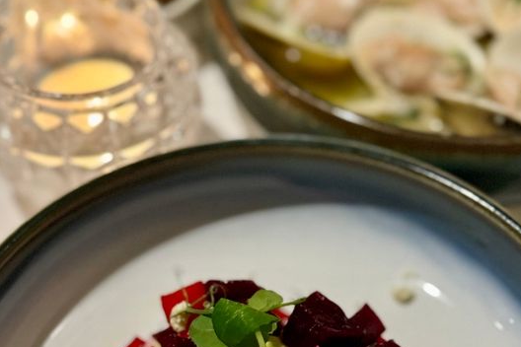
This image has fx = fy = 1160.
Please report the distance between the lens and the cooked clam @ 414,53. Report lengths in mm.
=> 515 mm.
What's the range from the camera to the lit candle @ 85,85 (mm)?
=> 457 mm.
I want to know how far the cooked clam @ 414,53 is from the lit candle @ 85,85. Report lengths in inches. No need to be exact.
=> 6 in.
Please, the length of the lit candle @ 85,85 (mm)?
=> 41 mm.
